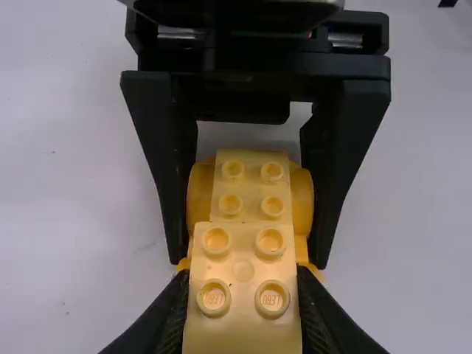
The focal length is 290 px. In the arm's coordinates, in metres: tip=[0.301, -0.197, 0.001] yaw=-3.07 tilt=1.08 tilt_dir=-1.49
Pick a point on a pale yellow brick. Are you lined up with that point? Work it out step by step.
Pale yellow brick: at (243, 324)
Where the gripper would land if lowered vertically: (243, 284)
Error right in the picture ≈ 0.000 m
Error up in the picture ≈ -0.014 m
Picture right, in the arm's axes = (cos(yaw), sin(yaw)) = (cos(-3.07), sin(-3.07)) = (-0.997, -0.072)
Picture up, in the arm's axes = (-sin(yaw), cos(yaw)) = (0.072, -0.997)
Move = error right × picture right + error up × picture up = 0.000 × (-0.997, -0.072) + (-0.014) × (0.072, -0.997) = (-0.001, 0.014) m
Target = tip + move = (0.301, -0.197) + (-0.001, 0.014) = (0.300, -0.183) m
Length of the move = √((-0.001)² + 0.014²) = 0.014 m
Lined up (within 0.02 m)? 0.014 < 0.02, so yes
